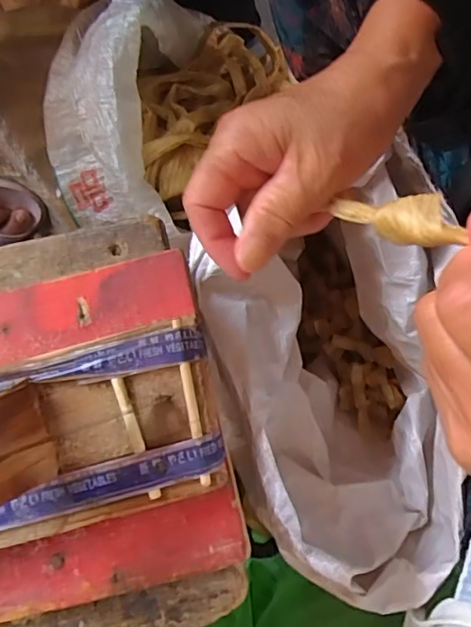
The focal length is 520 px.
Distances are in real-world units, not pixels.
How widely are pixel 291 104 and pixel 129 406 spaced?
0.555 ft

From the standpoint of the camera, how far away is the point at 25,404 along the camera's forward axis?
10.72 inches

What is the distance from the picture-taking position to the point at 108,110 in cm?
46.4

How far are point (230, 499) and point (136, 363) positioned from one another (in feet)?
0.28

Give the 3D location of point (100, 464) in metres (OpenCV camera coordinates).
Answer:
(-0.067, 0.073, 0.280)

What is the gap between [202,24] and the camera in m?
0.63

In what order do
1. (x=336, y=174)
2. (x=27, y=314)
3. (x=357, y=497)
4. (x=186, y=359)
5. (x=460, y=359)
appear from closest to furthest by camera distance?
(x=460, y=359) → (x=336, y=174) → (x=186, y=359) → (x=27, y=314) → (x=357, y=497)

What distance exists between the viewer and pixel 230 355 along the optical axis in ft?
1.27

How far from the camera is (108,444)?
0.28m

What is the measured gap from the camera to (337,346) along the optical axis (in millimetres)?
576

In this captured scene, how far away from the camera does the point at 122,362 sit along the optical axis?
0.28m

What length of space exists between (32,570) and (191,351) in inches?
5.54

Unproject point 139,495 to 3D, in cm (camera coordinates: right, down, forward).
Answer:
(-4.6, 8.6, 27.6)

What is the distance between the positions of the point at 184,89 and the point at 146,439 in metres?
0.50

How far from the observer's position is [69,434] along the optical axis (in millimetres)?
285

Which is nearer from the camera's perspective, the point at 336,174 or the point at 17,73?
the point at 336,174

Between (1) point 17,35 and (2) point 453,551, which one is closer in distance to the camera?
(2) point 453,551

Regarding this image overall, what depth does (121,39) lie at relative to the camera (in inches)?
17.85

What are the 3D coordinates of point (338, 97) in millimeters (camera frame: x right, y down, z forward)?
(45, -96, 215)

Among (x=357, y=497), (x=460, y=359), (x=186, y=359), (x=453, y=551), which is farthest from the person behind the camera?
(x=357, y=497)

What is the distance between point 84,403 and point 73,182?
1.137 feet

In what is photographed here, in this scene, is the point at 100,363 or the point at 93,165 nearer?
the point at 100,363

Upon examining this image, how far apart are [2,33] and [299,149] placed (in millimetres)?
493
